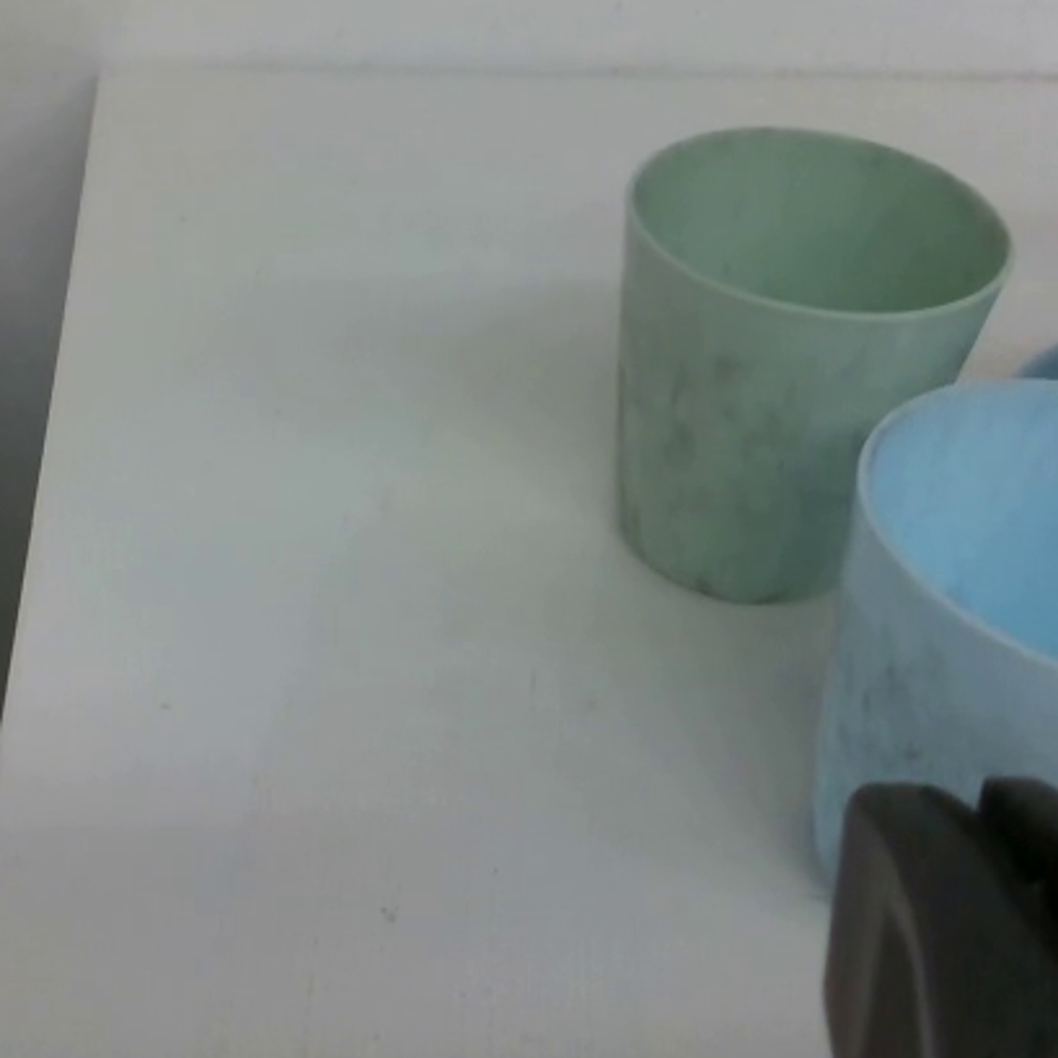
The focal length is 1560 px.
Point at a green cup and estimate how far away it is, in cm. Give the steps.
Pixel: (810, 272)
Endpoints: (799, 596), (823, 137)
Size in pixels = √((823 - 799)² + (596 - 137)²) = 460 px
Actual size ≈ 10.7 cm
Distance = focal length · actual size / size in pixels = 1560 · 10.7 / 460 = 36.3 cm
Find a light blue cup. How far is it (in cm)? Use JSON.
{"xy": [999, 492], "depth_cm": 30.1}
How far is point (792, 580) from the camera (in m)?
0.36
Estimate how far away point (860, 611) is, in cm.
26.9
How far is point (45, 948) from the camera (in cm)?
29.1
